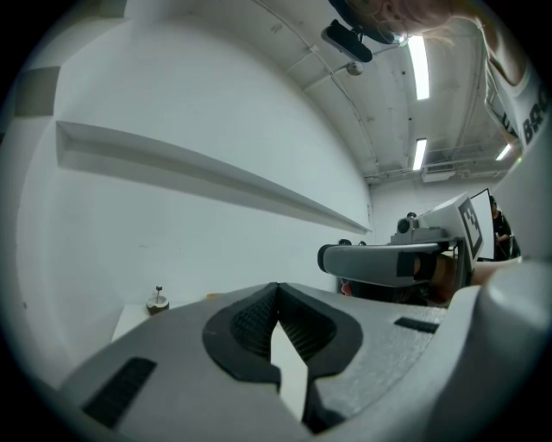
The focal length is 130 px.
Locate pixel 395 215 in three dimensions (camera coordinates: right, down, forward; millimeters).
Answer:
(3687, -141, 3228)

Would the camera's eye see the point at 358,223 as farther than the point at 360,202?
No

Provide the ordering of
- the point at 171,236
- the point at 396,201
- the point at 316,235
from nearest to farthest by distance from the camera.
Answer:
the point at 171,236 < the point at 316,235 < the point at 396,201

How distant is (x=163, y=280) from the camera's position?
1.569 ft

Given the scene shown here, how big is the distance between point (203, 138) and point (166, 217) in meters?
0.421

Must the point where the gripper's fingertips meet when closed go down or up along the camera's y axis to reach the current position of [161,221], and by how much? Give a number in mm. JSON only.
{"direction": "up", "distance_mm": 46}

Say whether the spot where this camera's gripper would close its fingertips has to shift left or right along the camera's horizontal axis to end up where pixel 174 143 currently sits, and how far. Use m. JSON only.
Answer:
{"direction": "left", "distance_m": 0.451}

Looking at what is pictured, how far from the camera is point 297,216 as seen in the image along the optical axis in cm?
120.9

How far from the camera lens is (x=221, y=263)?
2.274ft

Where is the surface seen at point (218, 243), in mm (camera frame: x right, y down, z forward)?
(-329, 131, 697)

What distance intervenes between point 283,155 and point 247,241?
2.205 ft

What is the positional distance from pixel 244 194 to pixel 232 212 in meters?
0.153

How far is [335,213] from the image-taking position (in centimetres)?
159.3

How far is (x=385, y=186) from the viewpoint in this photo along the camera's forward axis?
3.487 m

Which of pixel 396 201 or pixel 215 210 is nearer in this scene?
pixel 215 210

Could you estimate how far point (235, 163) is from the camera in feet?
2.120

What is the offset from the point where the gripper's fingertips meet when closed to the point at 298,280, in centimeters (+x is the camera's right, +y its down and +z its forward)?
(20.1, 52.3, 104.5)

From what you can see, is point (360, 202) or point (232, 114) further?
point (360, 202)

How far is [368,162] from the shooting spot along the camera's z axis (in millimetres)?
2768

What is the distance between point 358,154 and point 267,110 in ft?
8.893

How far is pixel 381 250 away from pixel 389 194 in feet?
16.160

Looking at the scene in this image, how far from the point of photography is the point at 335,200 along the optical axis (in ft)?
5.063

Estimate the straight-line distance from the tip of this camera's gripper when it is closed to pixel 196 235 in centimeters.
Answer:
66.7

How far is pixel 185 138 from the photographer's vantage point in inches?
18.32

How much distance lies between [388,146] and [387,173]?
40.51 inches

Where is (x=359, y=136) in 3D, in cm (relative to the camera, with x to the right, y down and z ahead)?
(162.7, -164.1, 206.4)

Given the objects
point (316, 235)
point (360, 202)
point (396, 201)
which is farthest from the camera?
point (396, 201)
